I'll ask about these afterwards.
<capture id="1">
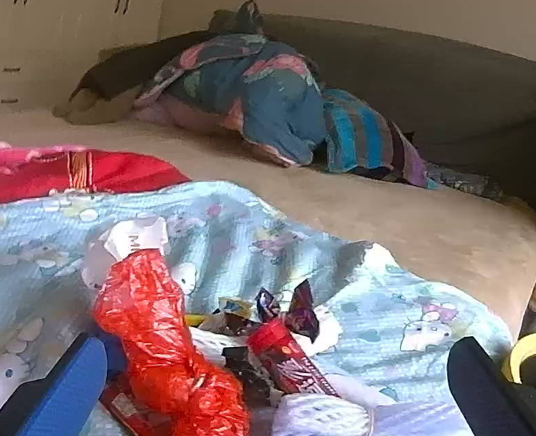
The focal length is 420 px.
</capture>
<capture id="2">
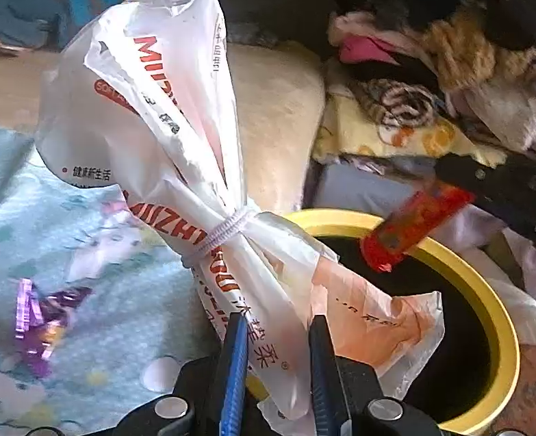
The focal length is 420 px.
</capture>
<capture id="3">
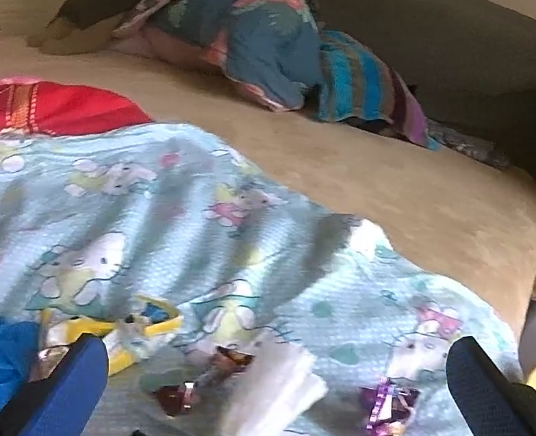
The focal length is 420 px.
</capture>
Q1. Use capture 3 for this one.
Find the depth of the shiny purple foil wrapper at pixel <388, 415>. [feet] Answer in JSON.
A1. {"answer_ft": 0.8}

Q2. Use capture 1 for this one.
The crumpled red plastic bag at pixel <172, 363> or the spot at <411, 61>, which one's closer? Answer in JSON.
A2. {"answer": "crumpled red plastic bag at pixel <172, 363>"}

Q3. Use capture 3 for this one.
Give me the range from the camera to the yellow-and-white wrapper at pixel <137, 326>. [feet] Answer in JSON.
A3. {"answer_ft": 0.9}

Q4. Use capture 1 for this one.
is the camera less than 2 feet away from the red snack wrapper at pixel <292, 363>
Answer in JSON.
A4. {"answer": true}

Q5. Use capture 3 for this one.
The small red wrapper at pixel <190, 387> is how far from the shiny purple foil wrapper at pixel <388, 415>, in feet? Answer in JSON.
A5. {"answer_ft": 0.4}

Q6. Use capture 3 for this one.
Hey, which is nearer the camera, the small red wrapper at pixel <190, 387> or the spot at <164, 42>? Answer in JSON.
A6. {"answer": "small red wrapper at pixel <190, 387>"}

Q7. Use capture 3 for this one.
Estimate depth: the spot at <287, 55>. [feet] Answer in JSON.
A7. {"answer_ft": 3.5}

